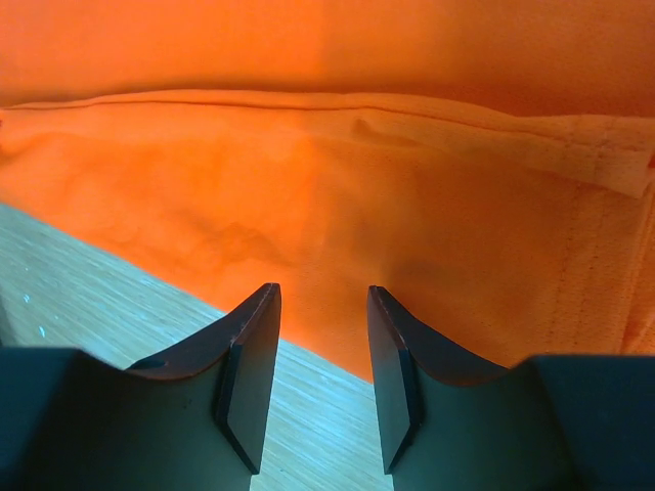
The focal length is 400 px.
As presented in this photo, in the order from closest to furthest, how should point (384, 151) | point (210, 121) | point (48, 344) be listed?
point (384, 151) < point (210, 121) < point (48, 344)

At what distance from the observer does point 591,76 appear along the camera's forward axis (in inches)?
4.24

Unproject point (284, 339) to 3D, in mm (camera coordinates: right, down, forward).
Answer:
(-23, 48, 203)

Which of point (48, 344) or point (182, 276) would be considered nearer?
point (182, 276)

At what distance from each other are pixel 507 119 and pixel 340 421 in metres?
0.173

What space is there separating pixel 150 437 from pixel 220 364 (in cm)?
2.5

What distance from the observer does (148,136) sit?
0.676 ft

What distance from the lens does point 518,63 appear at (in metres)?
0.116

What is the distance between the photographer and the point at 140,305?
301 mm

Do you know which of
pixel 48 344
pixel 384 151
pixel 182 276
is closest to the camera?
pixel 384 151

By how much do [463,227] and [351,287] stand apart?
0.057 meters

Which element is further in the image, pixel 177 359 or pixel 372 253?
pixel 372 253

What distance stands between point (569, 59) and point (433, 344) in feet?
0.286

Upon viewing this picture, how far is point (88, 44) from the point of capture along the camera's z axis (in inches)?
8.89

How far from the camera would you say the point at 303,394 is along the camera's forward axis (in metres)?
0.227

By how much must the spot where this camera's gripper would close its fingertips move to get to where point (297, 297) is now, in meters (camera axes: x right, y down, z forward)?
(-0.012, 0.007, 0.041)

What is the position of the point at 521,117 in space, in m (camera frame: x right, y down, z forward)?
(0.056, -0.037, 0.115)

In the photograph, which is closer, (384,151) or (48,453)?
(48,453)

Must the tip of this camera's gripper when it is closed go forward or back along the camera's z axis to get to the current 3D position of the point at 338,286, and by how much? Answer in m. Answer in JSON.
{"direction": "forward", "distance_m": 0.028}

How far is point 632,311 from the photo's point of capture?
116mm

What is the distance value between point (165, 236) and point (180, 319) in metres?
0.074

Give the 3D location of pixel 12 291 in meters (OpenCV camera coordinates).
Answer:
(-0.376, 0.055, 0.472)

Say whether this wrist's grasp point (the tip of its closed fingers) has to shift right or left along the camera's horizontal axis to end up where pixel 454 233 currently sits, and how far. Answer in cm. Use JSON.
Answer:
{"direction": "right", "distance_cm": 4.7}

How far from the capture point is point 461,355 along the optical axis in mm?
82

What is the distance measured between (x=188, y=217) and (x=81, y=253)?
173 millimetres

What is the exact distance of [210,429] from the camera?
0.066 metres

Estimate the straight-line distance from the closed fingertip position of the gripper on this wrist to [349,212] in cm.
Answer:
3.6
